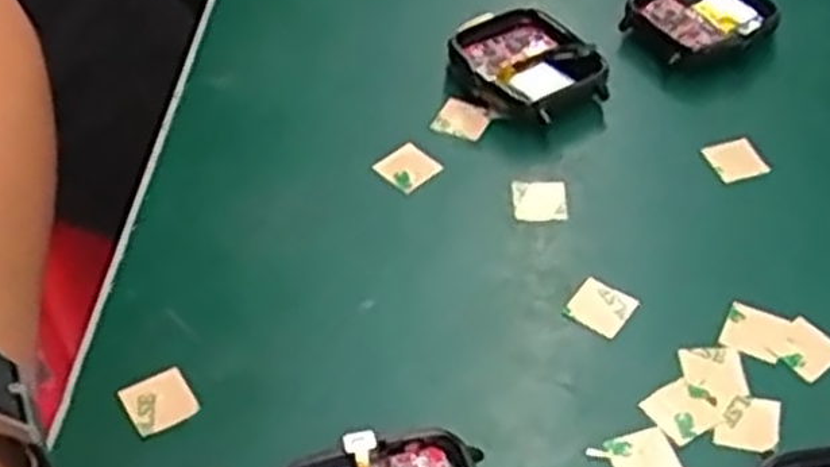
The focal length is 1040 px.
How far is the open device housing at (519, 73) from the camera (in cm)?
32.5
